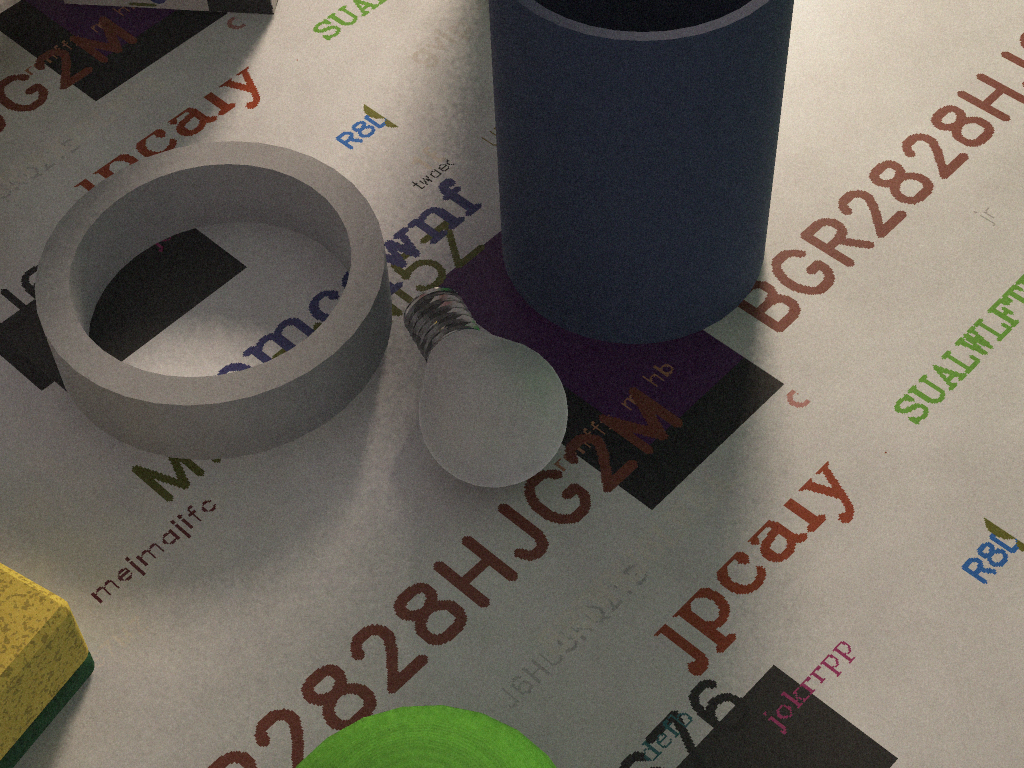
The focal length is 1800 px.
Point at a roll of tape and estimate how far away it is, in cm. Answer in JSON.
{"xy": [184, 205], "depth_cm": 51.7}
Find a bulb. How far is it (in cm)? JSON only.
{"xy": [483, 396], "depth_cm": 43.9}
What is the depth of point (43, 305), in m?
0.477
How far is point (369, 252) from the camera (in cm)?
48.5
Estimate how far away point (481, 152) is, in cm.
54.0
